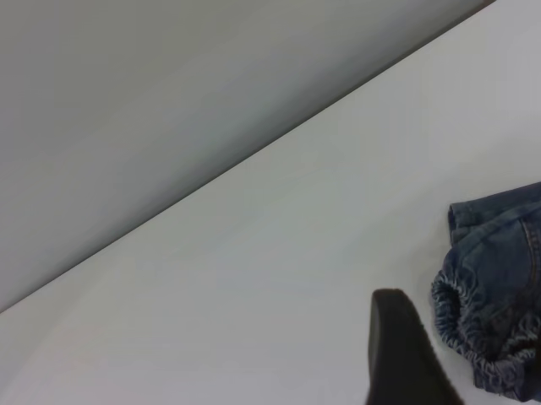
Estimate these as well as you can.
Could you figure out which of point (404, 327) and point (506, 34) is farther away? Return JSON.
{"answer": "point (506, 34)"}
Could you figure out which of point (451, 138) and point (2, 388) is farther away? Return JSON.
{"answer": "point (2, 388)"}
Along the viewing direction, how far away is point (228, 215), in cm? Return JSON.
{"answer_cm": 60.8}
camera to point (245, 342) distance pls
Answer in cm. Return JSON.
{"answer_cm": 53.0}
Find out if point (379, 146) is farther than 80 cm from the camera
Return JSON.
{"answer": false}
What's the as-the-crow-flies distance from point (228, 215) to point (506, 34), in cm? Return JSON.
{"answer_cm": 36.1}
